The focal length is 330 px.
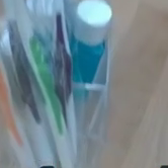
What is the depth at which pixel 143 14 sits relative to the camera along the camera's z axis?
351mm

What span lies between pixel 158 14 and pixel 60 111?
0.680 feet

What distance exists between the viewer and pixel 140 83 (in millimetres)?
305

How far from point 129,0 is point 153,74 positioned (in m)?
0.09

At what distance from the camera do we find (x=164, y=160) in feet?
0.88

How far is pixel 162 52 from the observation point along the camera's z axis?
1.076 feet

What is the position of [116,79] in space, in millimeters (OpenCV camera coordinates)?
(29, -4, 304)

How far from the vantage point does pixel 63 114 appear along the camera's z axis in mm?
192

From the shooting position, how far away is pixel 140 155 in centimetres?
26.7

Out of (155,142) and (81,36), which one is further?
(155,142)

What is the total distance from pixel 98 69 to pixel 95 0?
47 mm

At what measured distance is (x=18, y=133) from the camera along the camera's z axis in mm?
193

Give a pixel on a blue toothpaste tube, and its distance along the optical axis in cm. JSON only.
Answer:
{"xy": [88, 36], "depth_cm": 21.6}

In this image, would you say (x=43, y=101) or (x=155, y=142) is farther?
(x=155, y=142)

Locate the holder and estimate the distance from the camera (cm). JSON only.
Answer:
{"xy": [38, 66], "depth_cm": 17.1}

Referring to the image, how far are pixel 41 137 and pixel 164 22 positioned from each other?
0.21m

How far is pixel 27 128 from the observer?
19.3 centimetres

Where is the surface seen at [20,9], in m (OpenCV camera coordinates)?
(-0.030, -0.035, 0.160)
